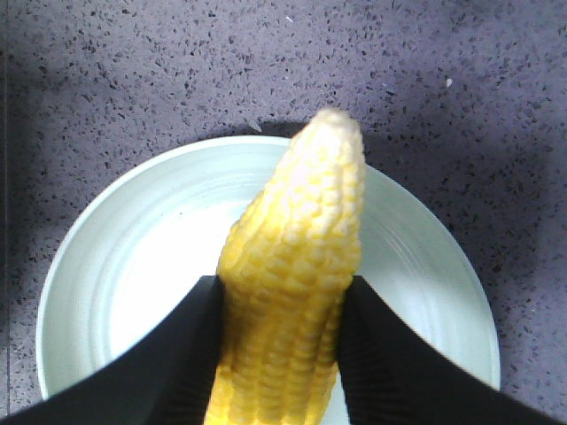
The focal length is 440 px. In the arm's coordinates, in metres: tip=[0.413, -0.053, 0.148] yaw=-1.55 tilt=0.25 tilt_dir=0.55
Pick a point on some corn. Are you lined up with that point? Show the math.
Corn: at (290, 256)
Going straight down, the gripper lands at: (283, 308)
Gap right in the image ≈ 0.003 m
Gap up in the image ≈ 0.018 m
Image right, in the arm's axes = (cos(yaw), sin(yaw)) = (cos(-1.55), sin(-1.55)) = (0.021, -1.000)
Image up, in the arm's axes = (-sin(yaw), cos(yaw)) = (1.000, 0.021)
Move = gap right * image right + gap up * image up = 0.003 * (0.021, -1.000) + 0.018 * (1.000, 0.021) = (0.018, -0.003) m
New position = tip + move = (0.413, -0.053) + (0.018, -0.003) = (0.431, -0.056) m
Distance to move = sqrt(0.018^2 + (-0.003)^2) = 0.018 m
Lined up (within 0.02 m)? 0.018 < 0.02, so yes
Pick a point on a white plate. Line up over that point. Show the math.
White plate: at (152, 232)
Going straight down, the gripper lands at: (283, 308)
Gap right in the image ≈ -0.069 m
Gap up in the image ≈ 0.000 m
Image right, in the arm's axes = (cos(yaw), sin(yaw)) = (cos(-1.55), sin(-1.55)) = (0.021, -1.000)
Image up, in the arm's axes = (-sin(yaw), cos(yaw)) = (1.000, 0.021)
Move = gap right * image right + gap up * image up = -0.069 * (0.021, -1.000) + 0.000 * (1.000, 0.021) = (-0.001, 0.069) m
New position = tip + move = (0.413, -0.053) + (-0.001, 0.069) = (0.412, 0.016) m
Distance to move = sqrt((-0.001)^2 + 0.069^2) = 0.069 m
Lined up before moving (within 0.02 m)? 0.069 >= 0.02, so no
